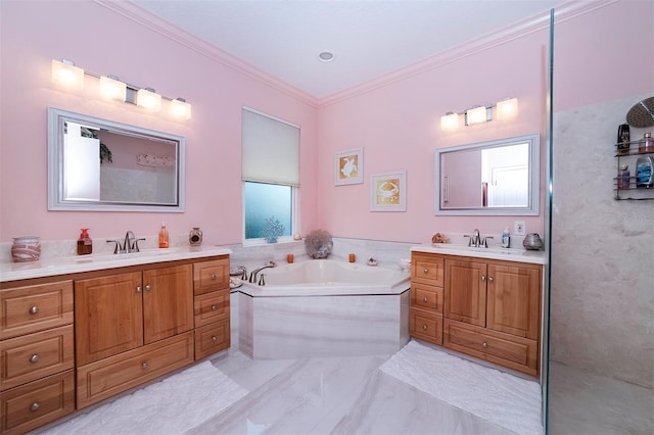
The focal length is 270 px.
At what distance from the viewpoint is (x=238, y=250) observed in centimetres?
280

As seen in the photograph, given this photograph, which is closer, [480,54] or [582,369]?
[582,369]

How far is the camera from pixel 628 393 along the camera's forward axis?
66.2 inches

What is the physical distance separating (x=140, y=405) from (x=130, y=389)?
0.58ft

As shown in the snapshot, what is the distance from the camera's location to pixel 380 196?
10.3ft

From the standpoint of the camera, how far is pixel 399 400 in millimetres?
1721

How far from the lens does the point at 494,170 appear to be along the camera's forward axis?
96.0 inches

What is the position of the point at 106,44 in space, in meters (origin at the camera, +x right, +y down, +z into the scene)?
(-1.62, -1.28, 1.98)

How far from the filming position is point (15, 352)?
52.1 inches

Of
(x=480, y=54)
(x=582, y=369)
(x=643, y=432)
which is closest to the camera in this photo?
(x=643, y=432)

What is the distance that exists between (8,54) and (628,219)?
406cm

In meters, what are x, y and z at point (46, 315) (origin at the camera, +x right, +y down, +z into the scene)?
(-1.47, 0.51, 1.41)

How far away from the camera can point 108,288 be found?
1.61 meters

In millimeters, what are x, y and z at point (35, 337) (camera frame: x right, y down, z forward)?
(-1493, 614, 1374)

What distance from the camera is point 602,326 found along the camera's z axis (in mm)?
1893

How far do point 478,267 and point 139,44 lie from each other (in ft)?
10.5

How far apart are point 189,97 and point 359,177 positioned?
1.96 metres

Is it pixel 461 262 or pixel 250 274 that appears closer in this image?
pixel 461 262

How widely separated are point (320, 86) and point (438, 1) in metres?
1.58

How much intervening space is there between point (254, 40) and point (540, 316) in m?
3.18

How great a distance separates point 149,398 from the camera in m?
1.71

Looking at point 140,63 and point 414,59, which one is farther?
point 414,59

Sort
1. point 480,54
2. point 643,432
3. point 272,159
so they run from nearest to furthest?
1. point 643,432
2. point 480,54
3. point 272,159
